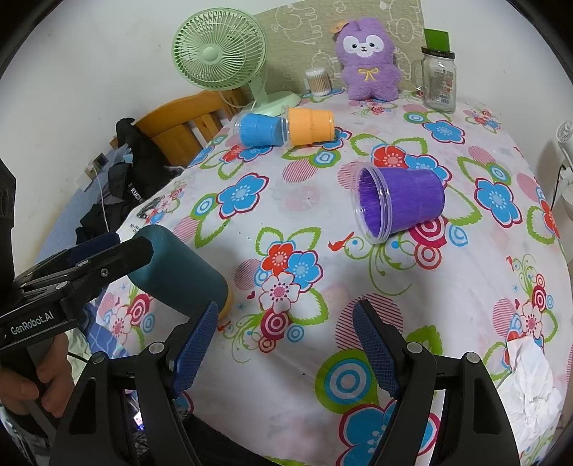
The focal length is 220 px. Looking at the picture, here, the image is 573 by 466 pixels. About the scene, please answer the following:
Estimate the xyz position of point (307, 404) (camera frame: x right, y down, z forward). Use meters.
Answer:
(0.018, 0.131, 0.146)

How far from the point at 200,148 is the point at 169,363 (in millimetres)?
966

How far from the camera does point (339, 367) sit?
0.515 feet

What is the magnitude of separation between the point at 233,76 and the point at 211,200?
29.2 centimetres

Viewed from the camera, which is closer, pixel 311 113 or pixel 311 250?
pixel 311 250

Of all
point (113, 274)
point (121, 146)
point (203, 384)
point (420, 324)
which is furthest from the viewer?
point (121, 146)

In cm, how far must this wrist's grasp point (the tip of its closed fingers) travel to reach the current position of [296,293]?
8.0

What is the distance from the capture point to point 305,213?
261mm

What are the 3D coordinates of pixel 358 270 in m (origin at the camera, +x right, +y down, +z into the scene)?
(0.069, 0.024, 0.200)

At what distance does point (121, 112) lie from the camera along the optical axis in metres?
0.728

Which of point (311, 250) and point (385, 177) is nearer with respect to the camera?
point (385, 177)

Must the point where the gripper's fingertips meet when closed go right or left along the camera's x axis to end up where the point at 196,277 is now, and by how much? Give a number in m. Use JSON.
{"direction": "left", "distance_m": 0.073}

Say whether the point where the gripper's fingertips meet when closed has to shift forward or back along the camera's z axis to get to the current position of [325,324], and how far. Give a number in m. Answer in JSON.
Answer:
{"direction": "forward", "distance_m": 0.053}

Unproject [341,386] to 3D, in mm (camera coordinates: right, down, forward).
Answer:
(45, 114, 147)

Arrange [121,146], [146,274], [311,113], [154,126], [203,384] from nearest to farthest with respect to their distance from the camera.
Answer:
[146,274], [203,384], [311,113], [154,126], [121,146]

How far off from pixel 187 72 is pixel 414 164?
510 millimetres

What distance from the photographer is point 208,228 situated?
1.002 feet

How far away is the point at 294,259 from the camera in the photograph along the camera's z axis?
23.0 cm

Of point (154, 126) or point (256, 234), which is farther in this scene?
point (154, 126)

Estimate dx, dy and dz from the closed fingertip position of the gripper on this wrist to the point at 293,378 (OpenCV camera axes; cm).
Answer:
(0.6, 7.6, 3.4)

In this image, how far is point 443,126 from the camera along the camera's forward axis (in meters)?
0.283

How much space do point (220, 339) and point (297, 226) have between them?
0.151 meters

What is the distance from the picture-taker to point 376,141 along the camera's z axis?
30.0cm

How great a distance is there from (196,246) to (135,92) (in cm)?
92.1

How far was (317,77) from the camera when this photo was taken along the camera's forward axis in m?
0.437

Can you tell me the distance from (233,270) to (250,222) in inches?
2.70

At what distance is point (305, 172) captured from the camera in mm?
305
